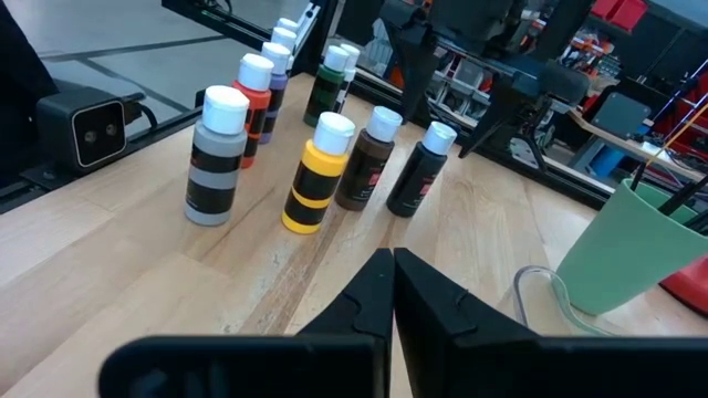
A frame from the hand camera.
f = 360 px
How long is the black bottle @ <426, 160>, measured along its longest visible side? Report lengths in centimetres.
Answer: 10.1
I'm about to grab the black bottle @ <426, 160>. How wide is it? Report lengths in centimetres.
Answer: 3.1
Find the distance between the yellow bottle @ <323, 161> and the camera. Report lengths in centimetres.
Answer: 25.8
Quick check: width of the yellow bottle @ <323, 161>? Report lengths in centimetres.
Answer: 3.0
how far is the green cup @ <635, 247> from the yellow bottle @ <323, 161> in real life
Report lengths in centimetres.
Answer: 27.8
